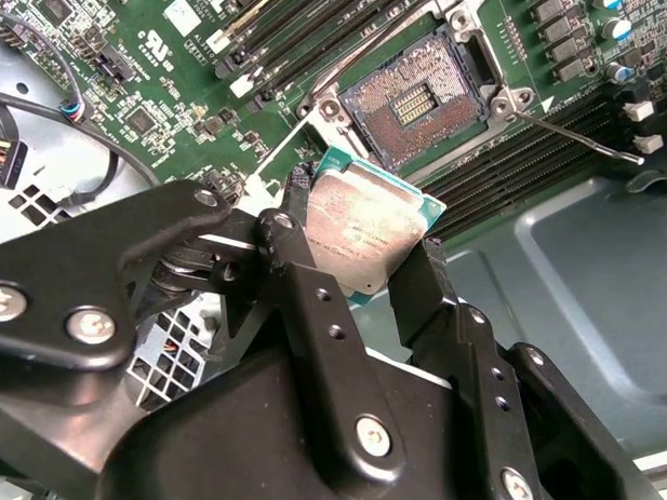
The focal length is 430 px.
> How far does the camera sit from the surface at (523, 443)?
77 mm
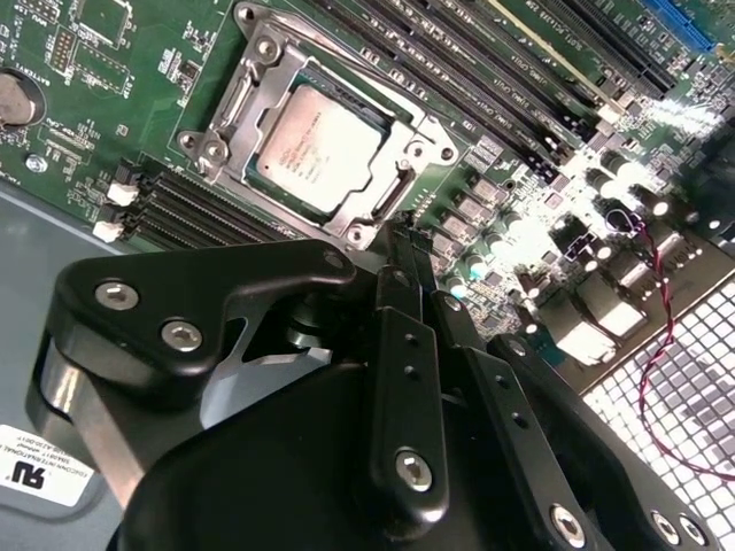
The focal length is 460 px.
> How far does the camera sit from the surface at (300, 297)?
106 mm
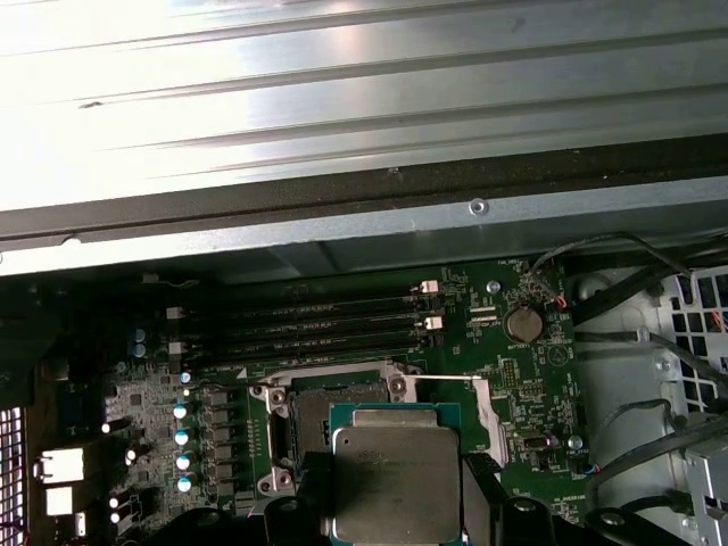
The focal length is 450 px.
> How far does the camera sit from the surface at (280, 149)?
308 mm
